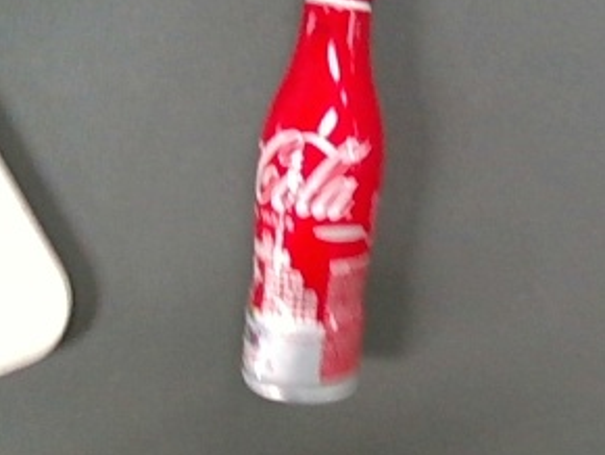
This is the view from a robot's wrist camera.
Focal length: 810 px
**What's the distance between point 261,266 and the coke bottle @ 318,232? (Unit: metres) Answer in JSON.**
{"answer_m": 0.030}

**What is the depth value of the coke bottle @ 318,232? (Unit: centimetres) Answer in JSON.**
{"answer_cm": 32.8}

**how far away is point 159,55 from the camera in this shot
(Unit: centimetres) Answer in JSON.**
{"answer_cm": 37.2}

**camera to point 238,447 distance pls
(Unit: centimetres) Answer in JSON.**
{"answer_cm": 41.3}

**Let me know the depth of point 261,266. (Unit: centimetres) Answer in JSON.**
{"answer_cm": 34.2}

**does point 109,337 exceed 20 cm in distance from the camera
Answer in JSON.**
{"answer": true}

